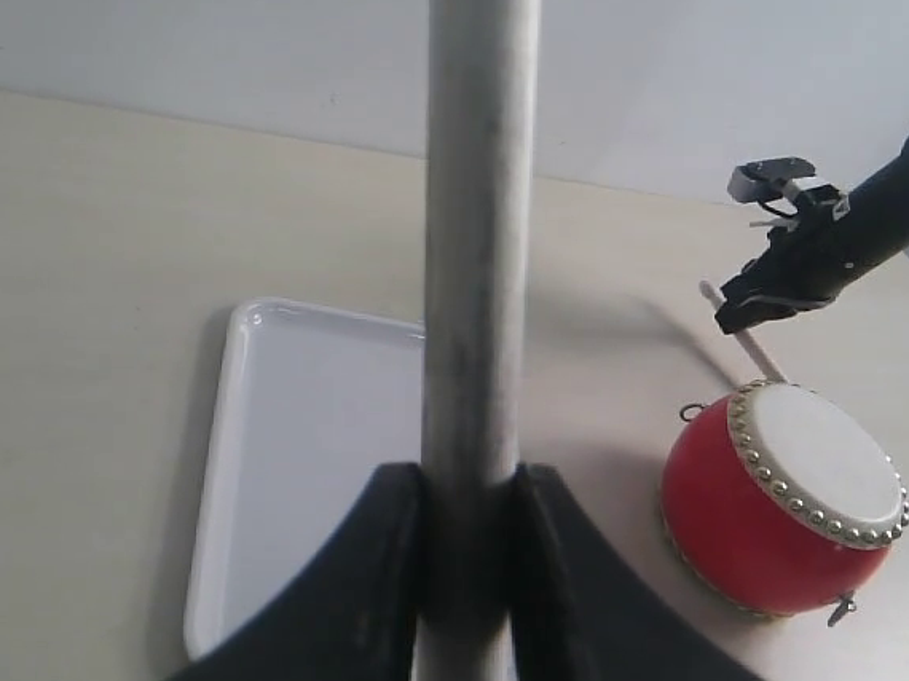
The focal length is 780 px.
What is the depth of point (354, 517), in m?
0.096
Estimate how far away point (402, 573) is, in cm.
8.9
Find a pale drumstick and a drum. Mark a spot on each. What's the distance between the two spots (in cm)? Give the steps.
Pale drumstick: pixel (715, 299), depth ≈ 75.8 cm
Drum: pixel (785, 503), depth ≈ 45.5 cm
Gap across the image ≈ 13.5 cm
Depth gap = 75.8 - 45.5 = 30.3 cm
Total distance = √(gap across the image² + depth gap²) = √(13.5² + 30.3²) = 33.2 cm
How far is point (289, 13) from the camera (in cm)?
63.0
